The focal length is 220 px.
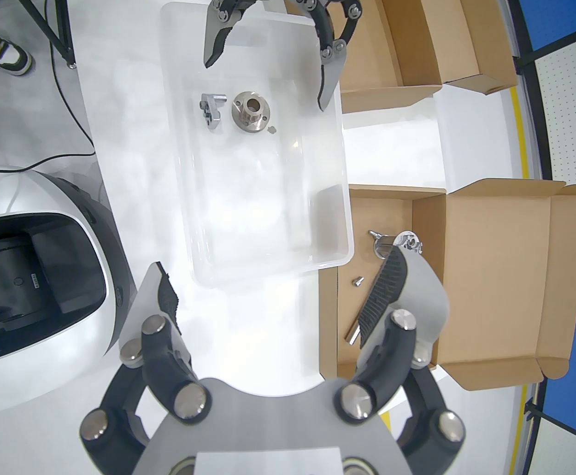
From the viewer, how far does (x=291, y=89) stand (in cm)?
33.7

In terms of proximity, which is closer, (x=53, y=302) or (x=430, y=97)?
(x=430, y=97)

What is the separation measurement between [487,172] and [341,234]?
1.426m

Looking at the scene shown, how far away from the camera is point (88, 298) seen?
0.543 m

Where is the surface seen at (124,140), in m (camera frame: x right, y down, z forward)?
(-0.221, -0.129, 0.280)

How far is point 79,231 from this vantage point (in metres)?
0.528

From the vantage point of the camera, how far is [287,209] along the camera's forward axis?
1.169 feet

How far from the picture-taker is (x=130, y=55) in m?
0.272

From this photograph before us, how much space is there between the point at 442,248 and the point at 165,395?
435 millimetres

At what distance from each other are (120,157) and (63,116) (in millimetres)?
714

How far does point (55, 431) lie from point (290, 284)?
1143 millimetres

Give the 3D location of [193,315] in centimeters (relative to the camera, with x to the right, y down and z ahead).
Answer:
(-14.2, 11.8, 32.4)

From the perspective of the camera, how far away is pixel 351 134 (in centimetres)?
38.3

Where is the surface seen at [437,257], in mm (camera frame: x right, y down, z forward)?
(261, 37, 383)

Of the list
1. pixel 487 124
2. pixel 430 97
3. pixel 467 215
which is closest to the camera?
pixel 467 215

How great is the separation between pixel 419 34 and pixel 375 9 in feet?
0.345

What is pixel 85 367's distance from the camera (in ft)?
1.718

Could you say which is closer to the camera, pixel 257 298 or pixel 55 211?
pixel 257 298

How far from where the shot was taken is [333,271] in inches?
12.80

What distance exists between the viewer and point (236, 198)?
33.0cm

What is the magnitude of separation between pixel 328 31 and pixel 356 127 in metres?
0.235

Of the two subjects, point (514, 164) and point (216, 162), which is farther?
point (514, 164)

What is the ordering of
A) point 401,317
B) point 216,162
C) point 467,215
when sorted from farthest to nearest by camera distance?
point 467,215 > point 216,162 > point 401,317
